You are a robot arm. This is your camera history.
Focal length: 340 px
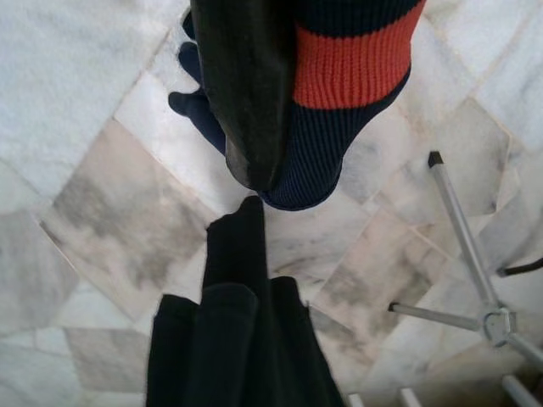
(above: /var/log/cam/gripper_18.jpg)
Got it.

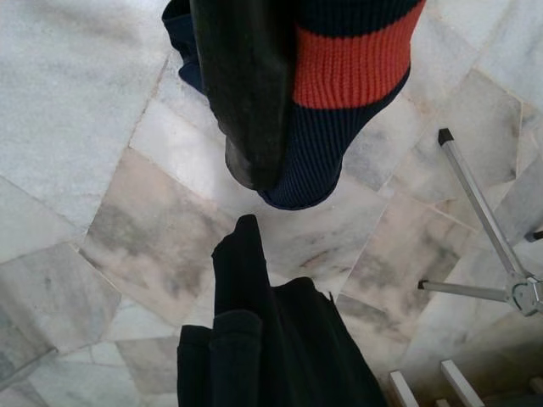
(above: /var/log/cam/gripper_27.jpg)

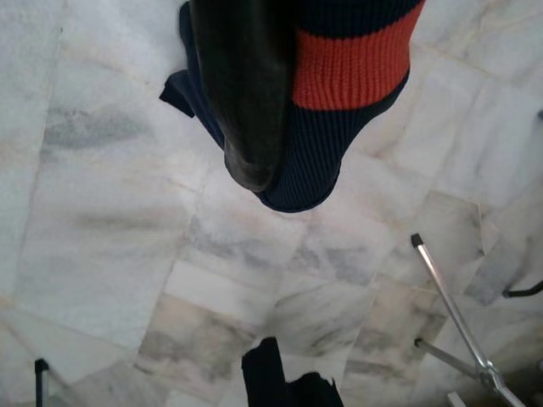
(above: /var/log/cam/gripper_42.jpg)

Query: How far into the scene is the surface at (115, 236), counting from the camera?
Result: 757 mm.
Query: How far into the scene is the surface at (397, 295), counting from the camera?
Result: 985 mm.
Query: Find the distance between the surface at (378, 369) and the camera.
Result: 1130 mm.
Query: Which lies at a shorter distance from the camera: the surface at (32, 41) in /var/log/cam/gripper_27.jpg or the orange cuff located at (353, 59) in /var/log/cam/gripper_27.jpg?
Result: The orange cuff located at (353, 59) in /var/log/cam/gripper_27.jpg.
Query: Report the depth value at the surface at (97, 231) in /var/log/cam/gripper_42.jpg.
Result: 744 mm.
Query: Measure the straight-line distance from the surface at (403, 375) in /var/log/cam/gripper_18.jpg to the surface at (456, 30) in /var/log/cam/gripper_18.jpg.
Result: 960 mm.
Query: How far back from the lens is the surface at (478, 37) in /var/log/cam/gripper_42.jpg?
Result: 699 mm.
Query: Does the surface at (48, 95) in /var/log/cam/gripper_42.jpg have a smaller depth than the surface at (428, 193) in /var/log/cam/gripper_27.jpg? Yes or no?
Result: Yes.
